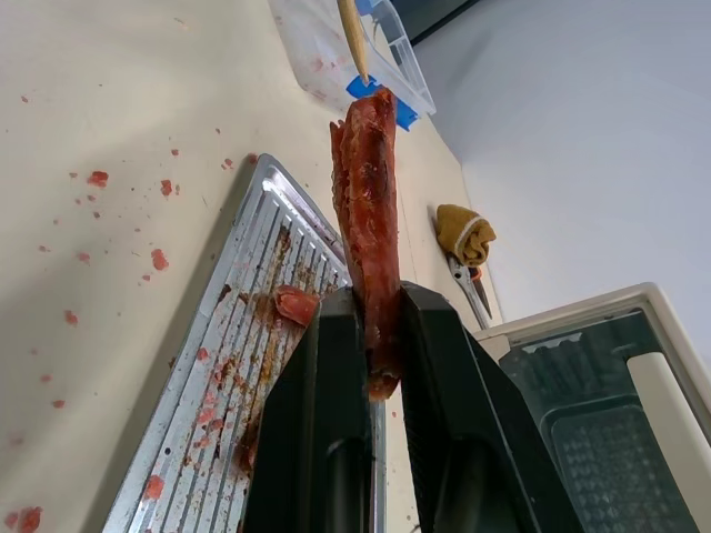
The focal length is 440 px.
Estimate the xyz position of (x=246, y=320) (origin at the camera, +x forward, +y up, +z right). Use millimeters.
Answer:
(201, -24, -47)

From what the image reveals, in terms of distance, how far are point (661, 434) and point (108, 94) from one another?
359 millimetres

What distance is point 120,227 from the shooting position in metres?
0.166

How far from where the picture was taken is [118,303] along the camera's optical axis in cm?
15.4

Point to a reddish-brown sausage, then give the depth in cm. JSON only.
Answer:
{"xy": [373, 200], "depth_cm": 9.1}

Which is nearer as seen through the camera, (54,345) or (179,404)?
(54,345)

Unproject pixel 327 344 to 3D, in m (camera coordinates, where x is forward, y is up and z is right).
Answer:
(0.070, -0.012, -0.003)

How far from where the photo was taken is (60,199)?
15.0 cm

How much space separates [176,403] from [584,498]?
13.03 inches

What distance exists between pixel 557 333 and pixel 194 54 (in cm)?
35.7

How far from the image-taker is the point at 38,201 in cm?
14.3

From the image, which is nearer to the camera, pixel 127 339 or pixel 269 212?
pixel 127 339

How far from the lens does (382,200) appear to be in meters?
0.091

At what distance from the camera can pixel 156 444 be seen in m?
0.143

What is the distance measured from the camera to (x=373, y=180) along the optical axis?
93 mm

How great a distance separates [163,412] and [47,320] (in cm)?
4.7

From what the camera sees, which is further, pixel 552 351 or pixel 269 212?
pixel 552 351

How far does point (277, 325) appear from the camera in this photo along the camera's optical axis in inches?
8.57
